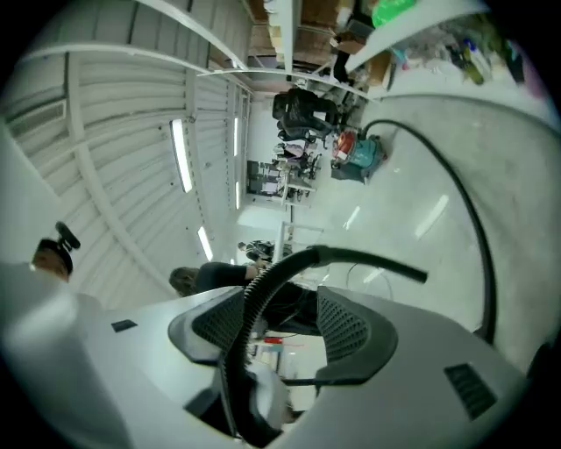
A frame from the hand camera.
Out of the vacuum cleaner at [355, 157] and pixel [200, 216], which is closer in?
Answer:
The vacuum cleaner at [355, 157].
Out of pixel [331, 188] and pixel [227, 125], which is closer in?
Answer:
Pixel [331, 188].
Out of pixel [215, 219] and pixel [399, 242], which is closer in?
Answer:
Pixel [399, 242].
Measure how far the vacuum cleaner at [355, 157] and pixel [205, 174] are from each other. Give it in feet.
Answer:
Approximately 11.4 feet.
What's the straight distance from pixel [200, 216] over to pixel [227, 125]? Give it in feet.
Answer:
Approximately 9.8 feet.
